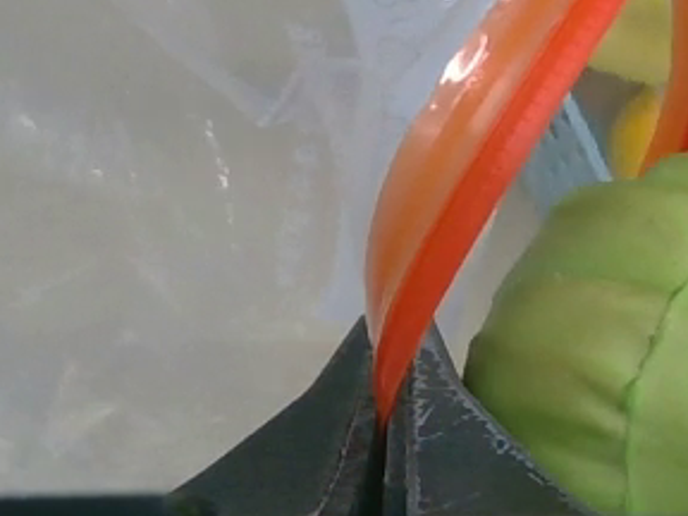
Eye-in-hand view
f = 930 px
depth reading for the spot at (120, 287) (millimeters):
381
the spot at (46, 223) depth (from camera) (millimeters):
385
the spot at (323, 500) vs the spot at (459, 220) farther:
spot at (459, 220)
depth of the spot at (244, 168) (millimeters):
387
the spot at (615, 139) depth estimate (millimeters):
380
